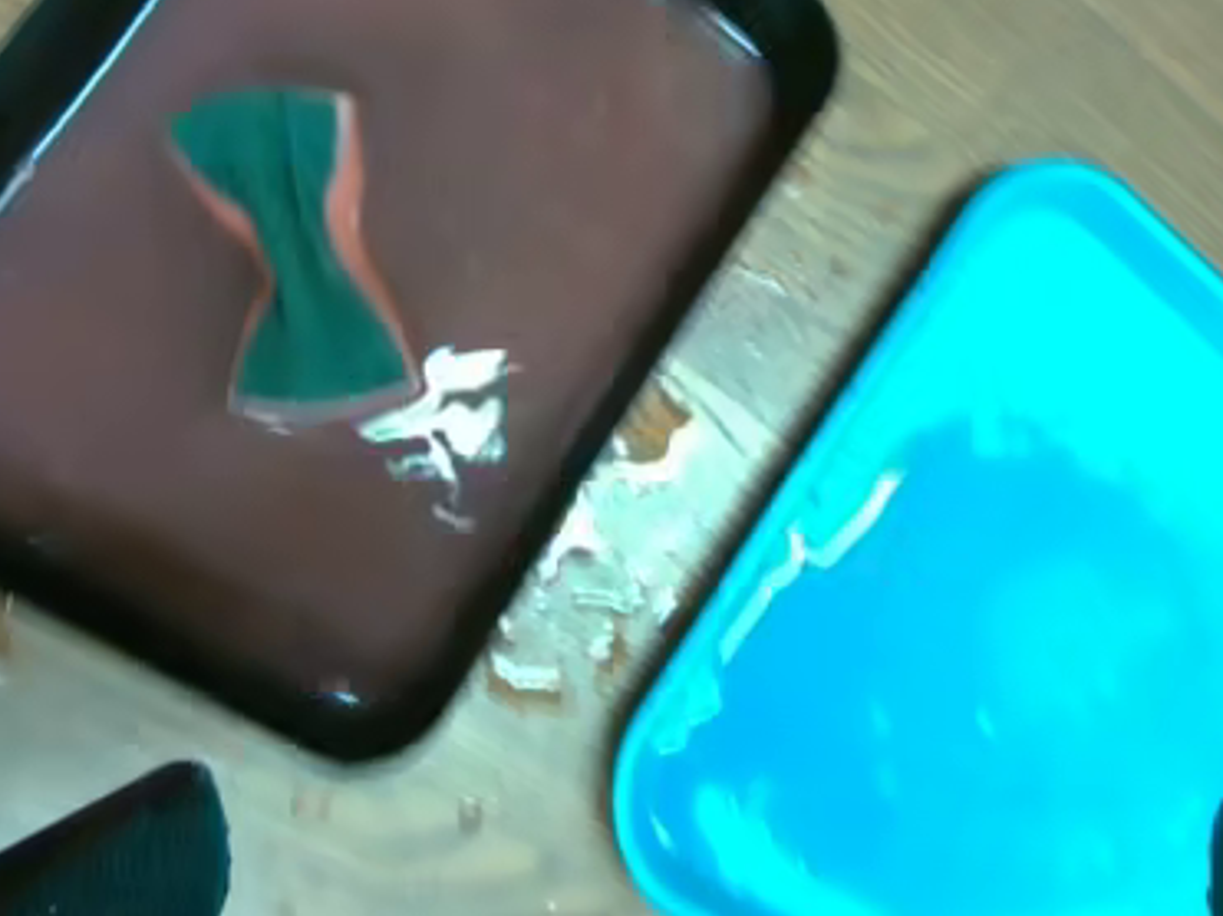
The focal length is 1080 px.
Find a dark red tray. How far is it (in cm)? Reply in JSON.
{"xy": [591, 149], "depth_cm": 34.7}
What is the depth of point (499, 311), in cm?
33.8
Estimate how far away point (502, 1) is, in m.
0.34
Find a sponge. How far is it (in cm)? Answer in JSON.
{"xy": [295, 245], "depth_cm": 29.7}
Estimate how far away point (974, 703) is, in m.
0.39
